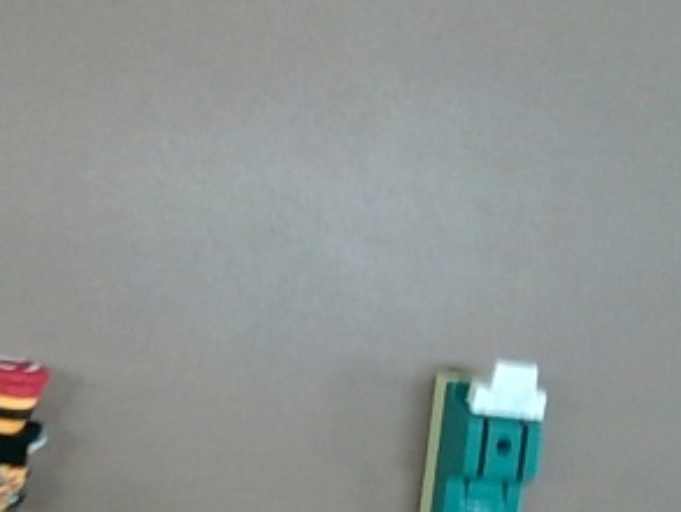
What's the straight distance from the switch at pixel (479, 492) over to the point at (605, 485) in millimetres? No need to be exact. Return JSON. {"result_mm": 93}
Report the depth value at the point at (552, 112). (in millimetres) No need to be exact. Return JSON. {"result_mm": 534}
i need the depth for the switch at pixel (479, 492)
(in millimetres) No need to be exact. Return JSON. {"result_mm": 489}
